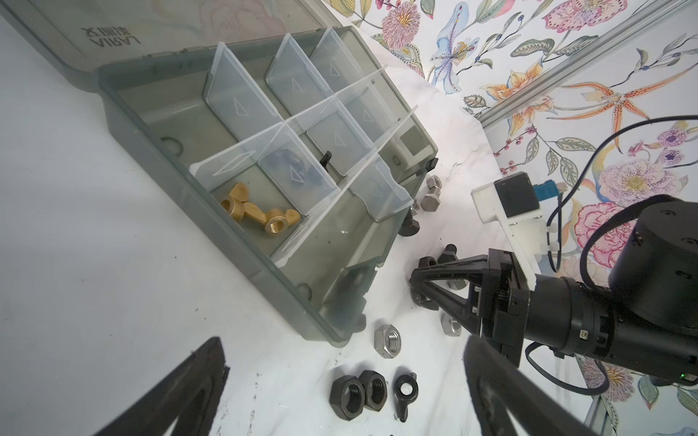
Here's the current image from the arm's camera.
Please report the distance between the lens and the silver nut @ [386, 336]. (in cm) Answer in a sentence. Measured from the camera, the silver nut @ [386, 336] is 22.7 centimeters away.
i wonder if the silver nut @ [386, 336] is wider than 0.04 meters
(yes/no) No.
